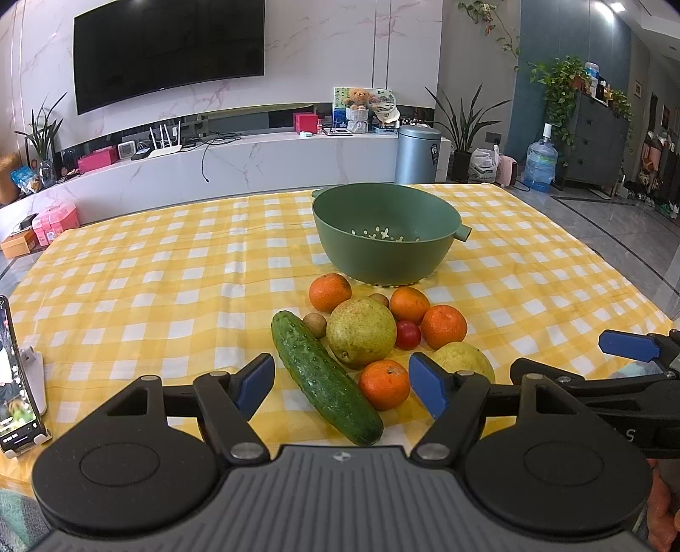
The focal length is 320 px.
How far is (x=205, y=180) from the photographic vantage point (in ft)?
5.306

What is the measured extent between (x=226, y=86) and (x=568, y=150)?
107.93 inches

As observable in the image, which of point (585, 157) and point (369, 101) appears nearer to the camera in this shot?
point (369, 101)

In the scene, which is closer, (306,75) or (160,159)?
(160,159)

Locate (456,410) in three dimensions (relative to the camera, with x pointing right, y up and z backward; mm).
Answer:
(31, -34, -77)

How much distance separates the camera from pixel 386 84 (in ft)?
5.849

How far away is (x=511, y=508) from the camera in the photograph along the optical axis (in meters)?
0.039

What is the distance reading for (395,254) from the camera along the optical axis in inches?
13.22

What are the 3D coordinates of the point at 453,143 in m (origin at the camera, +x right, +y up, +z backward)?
(0.819, 1.027, -2.058)

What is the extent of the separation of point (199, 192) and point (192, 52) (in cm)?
86.1

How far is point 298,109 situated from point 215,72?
0.604 metres

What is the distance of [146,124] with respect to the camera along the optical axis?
4.976 feet

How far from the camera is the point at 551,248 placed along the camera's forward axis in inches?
19.97

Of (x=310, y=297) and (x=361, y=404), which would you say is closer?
(x=361, y=404)

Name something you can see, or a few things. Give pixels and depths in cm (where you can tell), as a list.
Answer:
- red tomato (408, 334): 30.8 cm
- cucumber (325, 382): 23.9 cm
- white stand (35, 386)
- low cabinet (255, 166): 166.8 cm
- green colander bowl (385, 238)
- grey bin (417, 153): 163.1 cm

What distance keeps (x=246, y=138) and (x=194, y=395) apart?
191.7 cm

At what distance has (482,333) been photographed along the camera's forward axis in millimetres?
334

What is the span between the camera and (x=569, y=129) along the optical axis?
6.509ft
